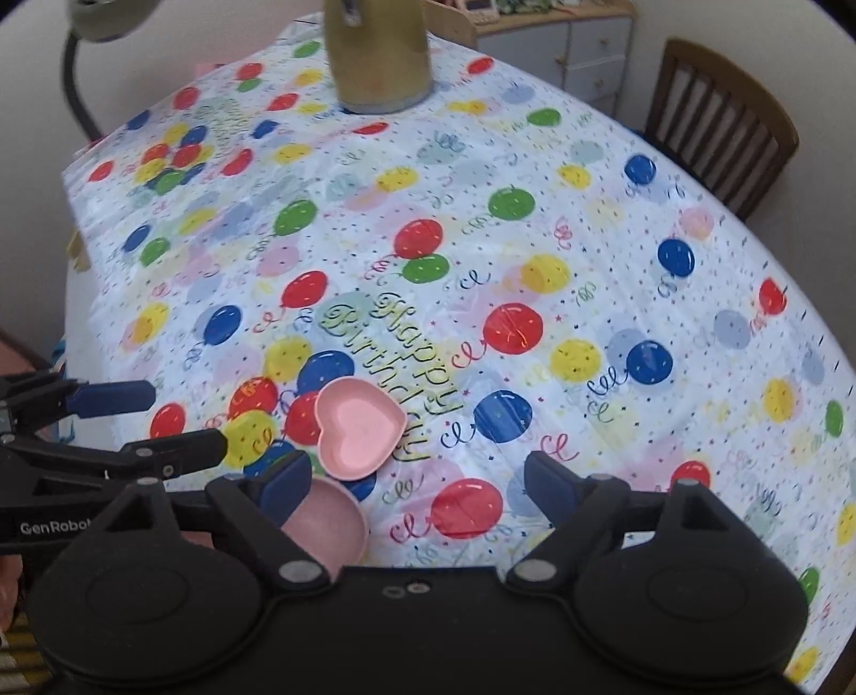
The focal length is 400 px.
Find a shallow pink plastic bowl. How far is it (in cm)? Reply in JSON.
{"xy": [361, 423], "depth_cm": 30.2}
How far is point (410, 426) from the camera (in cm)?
29.6
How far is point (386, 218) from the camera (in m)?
0.38
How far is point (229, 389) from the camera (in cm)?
32.5
